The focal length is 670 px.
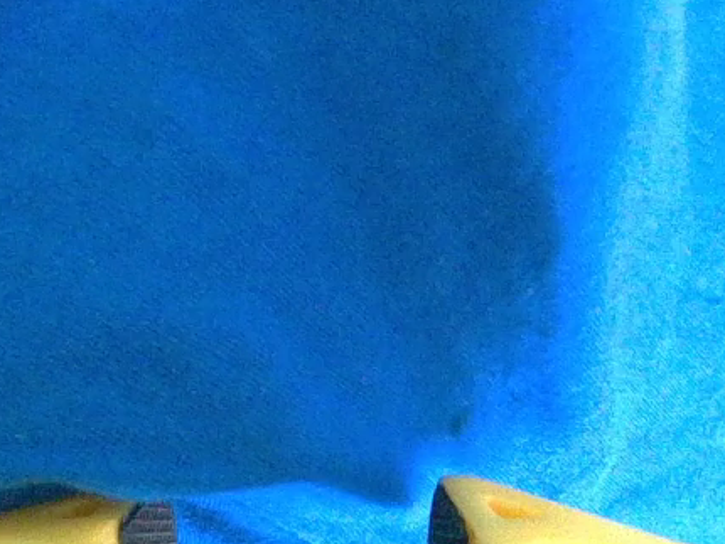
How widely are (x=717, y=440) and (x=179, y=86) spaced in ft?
0.38

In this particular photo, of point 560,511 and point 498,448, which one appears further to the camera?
point 498,448

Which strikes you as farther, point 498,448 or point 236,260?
point 498,448

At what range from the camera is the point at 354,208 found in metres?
0.09

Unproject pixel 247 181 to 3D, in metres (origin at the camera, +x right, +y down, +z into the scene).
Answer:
(-0.014, -0.011, 0.082)

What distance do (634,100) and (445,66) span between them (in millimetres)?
30

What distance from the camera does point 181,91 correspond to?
76 millimetres

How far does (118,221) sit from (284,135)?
0.91 inches

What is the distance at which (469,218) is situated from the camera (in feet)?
0.30

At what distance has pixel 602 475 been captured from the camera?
119 mm

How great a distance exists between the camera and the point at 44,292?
0.240ft

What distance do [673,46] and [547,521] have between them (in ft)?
0.22

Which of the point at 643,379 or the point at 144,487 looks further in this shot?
the point at 643,379

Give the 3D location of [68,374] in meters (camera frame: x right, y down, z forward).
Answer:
(-0.035, 0.012, 0.076)

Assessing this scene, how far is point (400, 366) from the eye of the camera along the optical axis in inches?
3.73

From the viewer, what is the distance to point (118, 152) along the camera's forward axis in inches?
2.93

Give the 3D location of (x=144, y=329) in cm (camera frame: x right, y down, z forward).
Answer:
(-2.6, 0.7, 7.8)

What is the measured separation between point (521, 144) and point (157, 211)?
4.9 cm

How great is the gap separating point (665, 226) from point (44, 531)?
100mm

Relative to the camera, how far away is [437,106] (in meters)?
0.09

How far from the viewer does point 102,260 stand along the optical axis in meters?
0.07
